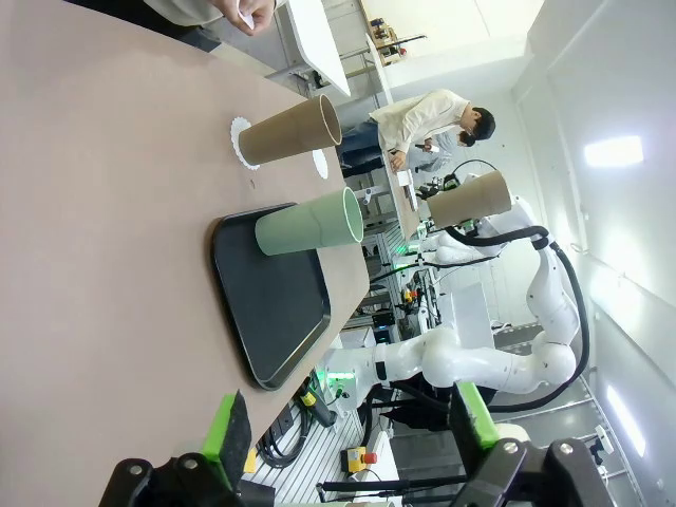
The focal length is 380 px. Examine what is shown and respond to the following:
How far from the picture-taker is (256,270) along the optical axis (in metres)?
0.588

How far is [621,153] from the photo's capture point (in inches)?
94.50

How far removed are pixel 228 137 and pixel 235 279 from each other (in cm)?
23.3

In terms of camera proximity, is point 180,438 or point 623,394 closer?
point 180,438

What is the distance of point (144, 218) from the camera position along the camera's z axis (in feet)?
1.266

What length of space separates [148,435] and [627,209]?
350.0cm

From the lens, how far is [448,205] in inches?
29.35

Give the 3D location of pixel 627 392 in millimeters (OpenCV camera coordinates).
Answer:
(2878, 1339, 2805)

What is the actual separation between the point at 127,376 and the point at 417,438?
14.509 feet

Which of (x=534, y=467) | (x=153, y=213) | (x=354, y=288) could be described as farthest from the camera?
(x=354, y=288)

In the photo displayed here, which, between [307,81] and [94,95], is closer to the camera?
[94,95]

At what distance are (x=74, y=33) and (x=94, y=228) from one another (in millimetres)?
224

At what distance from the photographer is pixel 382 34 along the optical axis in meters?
4.091

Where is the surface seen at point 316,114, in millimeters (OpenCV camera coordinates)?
(-28, -212, 549)

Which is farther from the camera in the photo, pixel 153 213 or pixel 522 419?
pixel 522 419

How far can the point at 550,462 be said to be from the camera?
7.7 cm

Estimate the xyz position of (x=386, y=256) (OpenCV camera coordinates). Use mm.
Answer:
(339, 0, 2532)

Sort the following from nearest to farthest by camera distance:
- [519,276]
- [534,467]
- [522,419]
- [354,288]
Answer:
[534,467] < [354,288] < [522,419] < [519,276]

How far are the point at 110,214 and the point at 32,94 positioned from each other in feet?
0.491

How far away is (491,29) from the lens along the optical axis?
160.41 inches

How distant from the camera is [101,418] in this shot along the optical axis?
27.6cm

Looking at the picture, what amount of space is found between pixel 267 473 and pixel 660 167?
9.591ft

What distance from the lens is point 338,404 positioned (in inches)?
41.56
